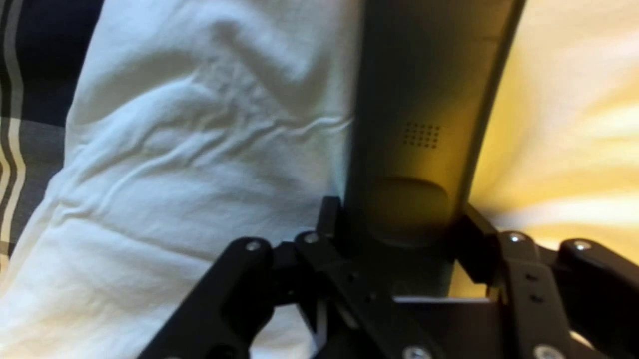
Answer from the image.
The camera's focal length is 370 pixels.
point (92, 19)-point (473, 54) closer to camera ... point (473, 54)
shallower of point (235, 87) and point (41, 331) ... point (235, 87)
point (161, 87) camera distance (cm) ... 14.5
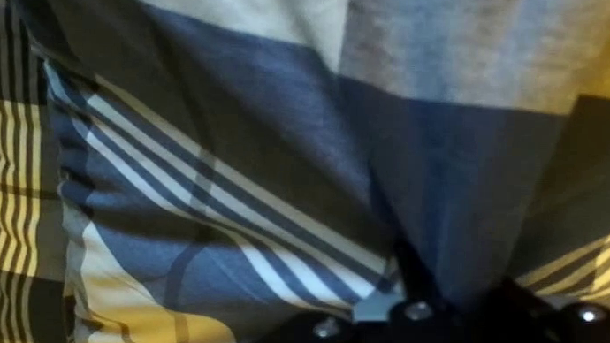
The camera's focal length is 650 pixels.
point (20, 301)-point (461, 278) closer to camera ... point (461, 278)
shallower of point (361, 339) and point (20, 230) ... point (361, 339)
point (3, 97) camera distance (cm) ... 53.0
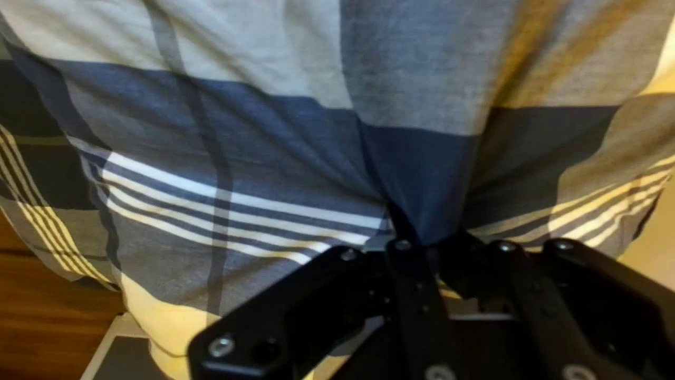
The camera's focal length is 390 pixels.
point (110, 362)-point (84, 348) closer to camera ... point (110, 362)
shallower of point (193, 364) and point (63, 143) ... point (193, 364)
point (650, 292) camera distance (cm) ... 10.1
